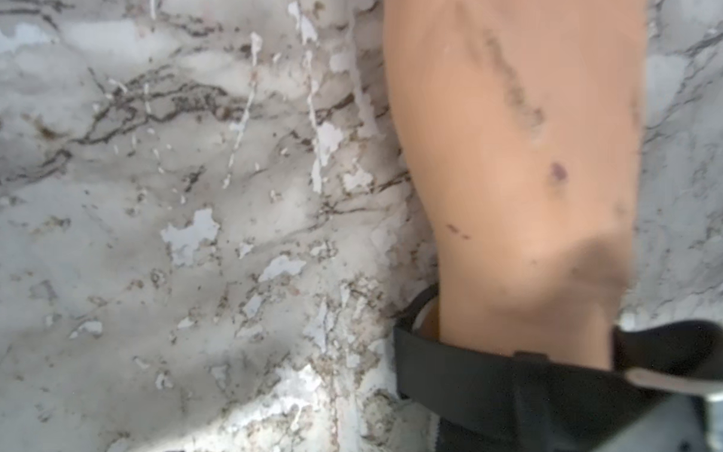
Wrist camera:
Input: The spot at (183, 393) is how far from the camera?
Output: Roughly 106 mm.
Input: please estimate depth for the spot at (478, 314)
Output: Roughly 114 mm.
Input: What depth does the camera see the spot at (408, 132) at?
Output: Roughly 106 mm.
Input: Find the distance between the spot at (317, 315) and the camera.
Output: Roughly 126 mm.
